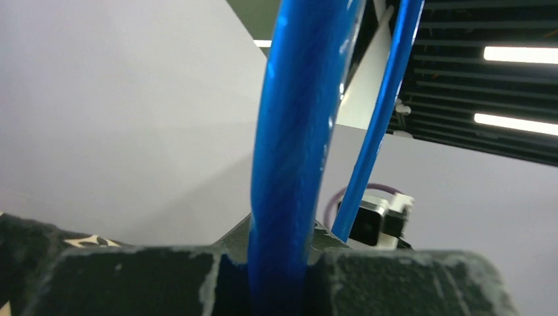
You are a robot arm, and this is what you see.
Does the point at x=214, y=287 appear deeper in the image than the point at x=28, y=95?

No

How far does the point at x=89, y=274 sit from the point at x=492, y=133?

About 310.7 cm

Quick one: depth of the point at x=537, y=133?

About 227.7 cm

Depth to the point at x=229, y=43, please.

About 87.8 cm

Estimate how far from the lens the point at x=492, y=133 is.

About 249.8 cm

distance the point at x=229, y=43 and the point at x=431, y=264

About 94.1 cm

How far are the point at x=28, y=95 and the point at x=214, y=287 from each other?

About 73.4 cm

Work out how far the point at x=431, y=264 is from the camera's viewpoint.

About 3.4 cm

